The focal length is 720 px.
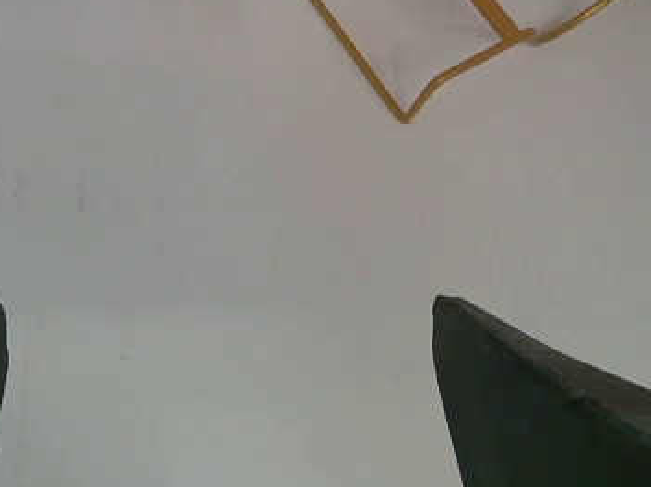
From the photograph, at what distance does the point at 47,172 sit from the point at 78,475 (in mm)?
153

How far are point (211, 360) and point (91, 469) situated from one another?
0.247ft

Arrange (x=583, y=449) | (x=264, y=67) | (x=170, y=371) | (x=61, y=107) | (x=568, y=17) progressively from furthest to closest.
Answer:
(x=568, y=17) → (x=264, y=67) → (x=61, y=107) → (x=170, y=371) → (x=583, y=449)

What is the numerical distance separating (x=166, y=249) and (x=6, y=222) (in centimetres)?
8.3

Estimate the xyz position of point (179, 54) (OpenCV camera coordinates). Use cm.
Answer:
(-8.3, -10.8, 39.9)

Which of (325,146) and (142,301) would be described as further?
(325,146)

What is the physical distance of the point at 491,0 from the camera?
1.299ft

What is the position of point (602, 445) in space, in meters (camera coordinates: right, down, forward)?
(0.032, 0.023, 0.088)

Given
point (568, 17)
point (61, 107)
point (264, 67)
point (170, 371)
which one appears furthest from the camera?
point (568, 17)

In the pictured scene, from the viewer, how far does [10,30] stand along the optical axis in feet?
1.249

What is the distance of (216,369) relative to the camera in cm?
34.9

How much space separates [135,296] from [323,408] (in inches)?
4.25

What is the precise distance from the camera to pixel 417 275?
388 millimetres

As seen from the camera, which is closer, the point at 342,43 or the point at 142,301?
the point at 142,301

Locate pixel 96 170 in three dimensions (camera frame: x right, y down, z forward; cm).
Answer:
(-12.1, -3.8, 36.6)

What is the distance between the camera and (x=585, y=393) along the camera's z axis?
0.323ft

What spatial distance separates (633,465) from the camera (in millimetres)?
82

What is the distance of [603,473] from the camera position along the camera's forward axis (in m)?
0.088

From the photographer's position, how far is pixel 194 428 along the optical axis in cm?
33.8

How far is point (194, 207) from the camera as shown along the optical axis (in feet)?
1.222

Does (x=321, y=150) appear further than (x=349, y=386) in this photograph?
Yes

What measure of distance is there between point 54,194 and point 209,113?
0.095m

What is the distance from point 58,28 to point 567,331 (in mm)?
324
